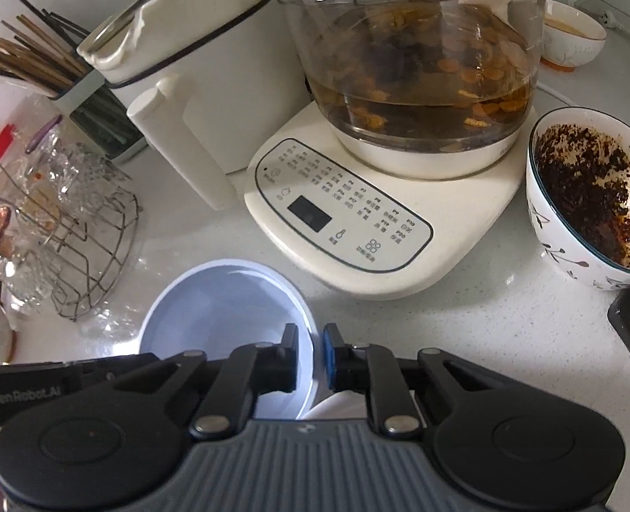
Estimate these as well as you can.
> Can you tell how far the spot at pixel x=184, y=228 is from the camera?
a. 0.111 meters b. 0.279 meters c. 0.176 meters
b.
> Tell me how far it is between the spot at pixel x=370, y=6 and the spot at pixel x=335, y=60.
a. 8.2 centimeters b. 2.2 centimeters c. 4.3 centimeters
c.
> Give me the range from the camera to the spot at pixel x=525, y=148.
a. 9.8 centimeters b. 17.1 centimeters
b.
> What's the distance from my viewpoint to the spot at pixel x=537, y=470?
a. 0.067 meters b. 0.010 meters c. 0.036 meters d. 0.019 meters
c.
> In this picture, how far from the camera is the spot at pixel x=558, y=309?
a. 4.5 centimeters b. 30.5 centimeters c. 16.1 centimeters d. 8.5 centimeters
c.
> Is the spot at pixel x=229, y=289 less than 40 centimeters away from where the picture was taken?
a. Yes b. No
a.
